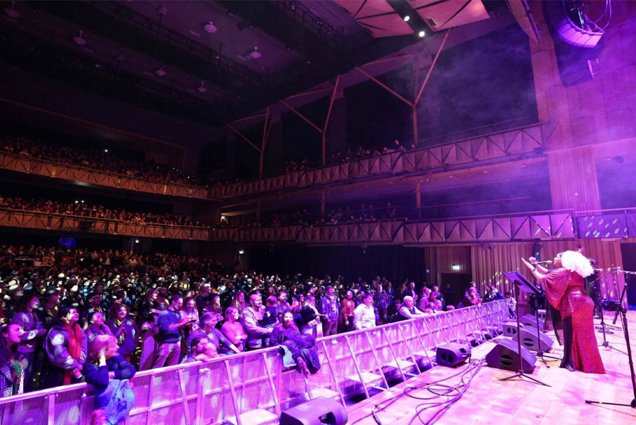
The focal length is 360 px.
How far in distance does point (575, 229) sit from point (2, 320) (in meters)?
14.6

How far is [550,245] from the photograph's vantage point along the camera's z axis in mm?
12859

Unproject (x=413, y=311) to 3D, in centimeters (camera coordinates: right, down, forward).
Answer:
(218, 227, 818)

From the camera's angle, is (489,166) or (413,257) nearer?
(489,166)

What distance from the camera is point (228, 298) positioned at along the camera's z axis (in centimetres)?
1016

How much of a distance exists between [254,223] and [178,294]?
51.0ft

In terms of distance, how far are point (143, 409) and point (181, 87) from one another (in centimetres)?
2108

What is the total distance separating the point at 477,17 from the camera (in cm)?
1131

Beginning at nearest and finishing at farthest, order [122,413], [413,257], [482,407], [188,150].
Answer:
[122,413]
[482,407]
[413,257]
[188,150]

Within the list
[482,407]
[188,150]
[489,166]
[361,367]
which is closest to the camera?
[482,407]

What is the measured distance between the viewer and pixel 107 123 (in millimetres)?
22938

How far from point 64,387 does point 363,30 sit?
16.5 metres

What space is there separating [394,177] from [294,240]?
20.9 ft

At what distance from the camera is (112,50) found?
17703 mm

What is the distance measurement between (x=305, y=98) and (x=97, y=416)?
21114mm

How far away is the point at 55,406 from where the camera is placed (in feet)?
9.21

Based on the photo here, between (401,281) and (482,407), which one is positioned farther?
(401,281)

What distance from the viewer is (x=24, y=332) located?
3.98 m

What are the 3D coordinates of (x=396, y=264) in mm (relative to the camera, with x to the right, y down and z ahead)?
(3861, 2561, 17500)

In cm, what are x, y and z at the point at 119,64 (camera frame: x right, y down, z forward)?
(-1049, -783, 1886)

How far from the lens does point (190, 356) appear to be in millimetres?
4227

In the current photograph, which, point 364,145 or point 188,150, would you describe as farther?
point 188,150

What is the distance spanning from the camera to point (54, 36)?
16625mm
